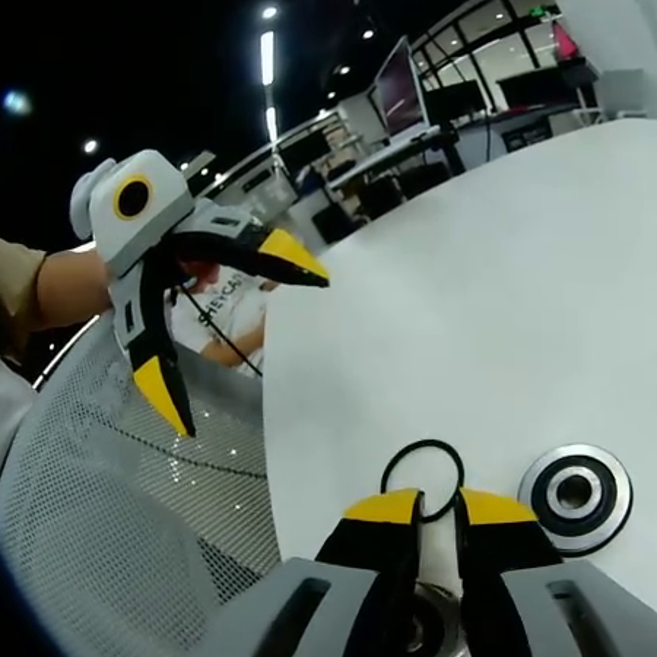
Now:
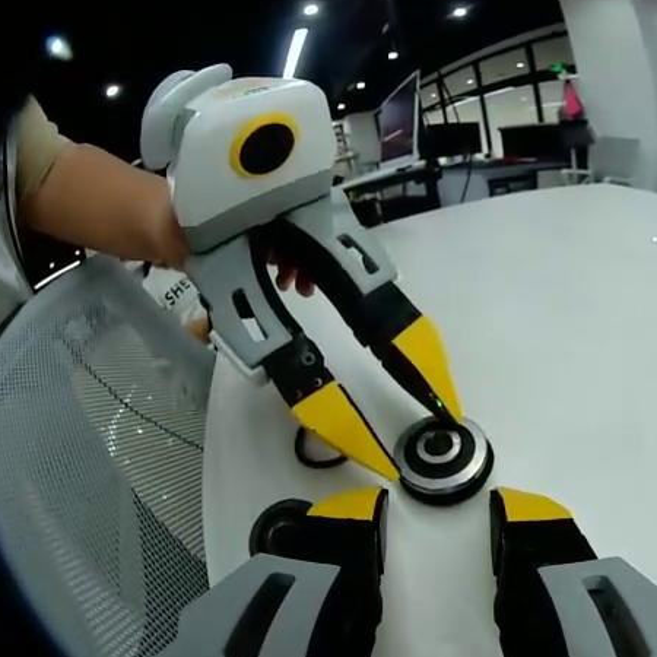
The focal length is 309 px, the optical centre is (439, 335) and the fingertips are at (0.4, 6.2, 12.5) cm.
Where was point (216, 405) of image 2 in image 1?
[271, 430]
